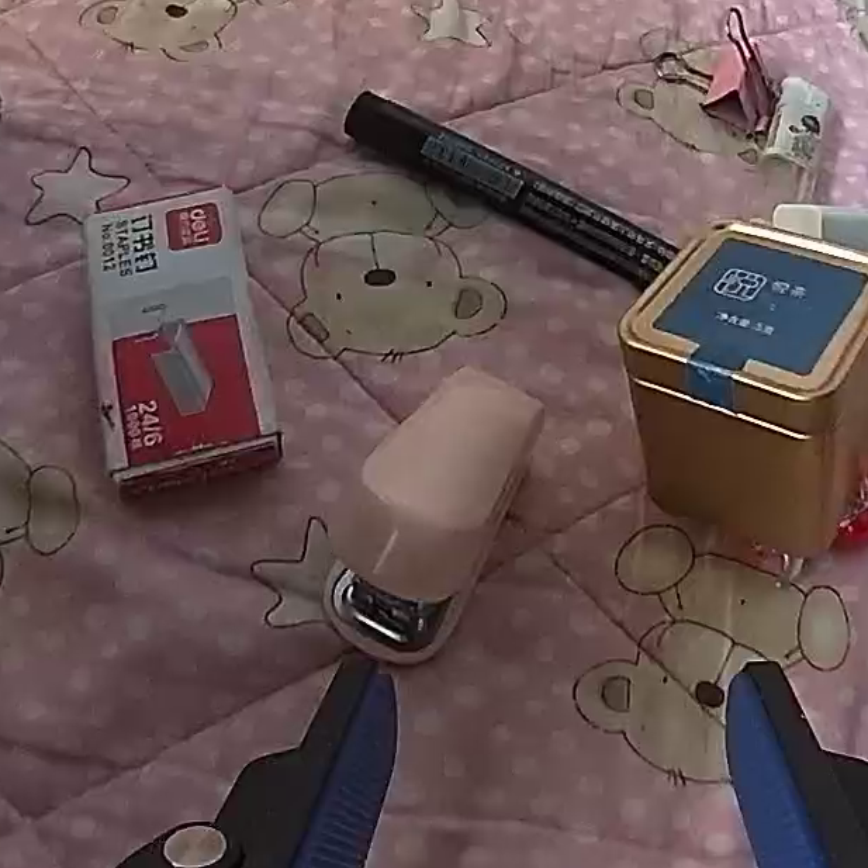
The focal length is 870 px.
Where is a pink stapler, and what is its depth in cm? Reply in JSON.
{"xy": [414, 535], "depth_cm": 14.3}
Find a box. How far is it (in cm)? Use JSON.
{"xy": [187, 408], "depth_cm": 16.7}
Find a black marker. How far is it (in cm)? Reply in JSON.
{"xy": [398, 135], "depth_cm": 21.7}
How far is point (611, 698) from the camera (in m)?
0.181
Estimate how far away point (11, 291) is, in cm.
18.0
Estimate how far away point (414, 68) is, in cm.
24.2
